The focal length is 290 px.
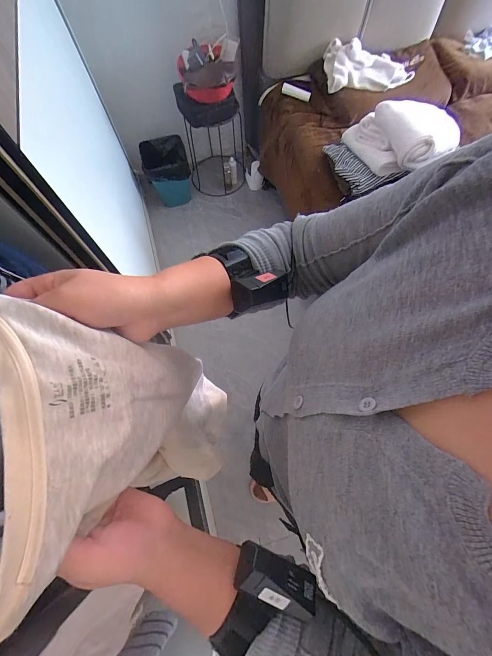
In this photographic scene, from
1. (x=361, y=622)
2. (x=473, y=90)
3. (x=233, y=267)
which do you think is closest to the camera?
(x=361, y=622)

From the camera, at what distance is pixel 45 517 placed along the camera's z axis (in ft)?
0.567

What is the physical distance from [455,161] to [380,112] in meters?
1.113

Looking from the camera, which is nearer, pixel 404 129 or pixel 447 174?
pixel 447 174

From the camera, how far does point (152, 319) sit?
25.3 centimetres

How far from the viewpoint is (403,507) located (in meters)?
0.172

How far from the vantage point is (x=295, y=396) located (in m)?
0.266

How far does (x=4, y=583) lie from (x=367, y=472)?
20.9 centimetres

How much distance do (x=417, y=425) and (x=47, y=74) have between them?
65.54 inches

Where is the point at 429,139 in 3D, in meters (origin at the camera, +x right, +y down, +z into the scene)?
(0.598, -0.614, 0.950)

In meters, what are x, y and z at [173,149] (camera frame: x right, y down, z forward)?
(-0.382, -0.942, 1.538)

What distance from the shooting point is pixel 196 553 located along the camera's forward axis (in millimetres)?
243

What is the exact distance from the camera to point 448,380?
7.07 inches

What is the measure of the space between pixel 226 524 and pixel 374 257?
130.6 centimetres

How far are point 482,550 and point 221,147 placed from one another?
2.066m

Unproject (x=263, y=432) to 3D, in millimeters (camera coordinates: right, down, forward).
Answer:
(24, 140, 390)

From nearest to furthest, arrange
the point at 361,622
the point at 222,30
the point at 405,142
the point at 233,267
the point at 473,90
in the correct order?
the point at 361,622, the point at 233,267, the point at 405,142, the point at 222,30, the point at 473,90

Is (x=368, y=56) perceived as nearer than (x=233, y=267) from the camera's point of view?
No

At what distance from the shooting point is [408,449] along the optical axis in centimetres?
18.2

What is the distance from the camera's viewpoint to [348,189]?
3.741 ft

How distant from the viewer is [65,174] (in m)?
1.432

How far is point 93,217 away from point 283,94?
113.7 cm

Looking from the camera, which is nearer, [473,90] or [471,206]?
[471,206]
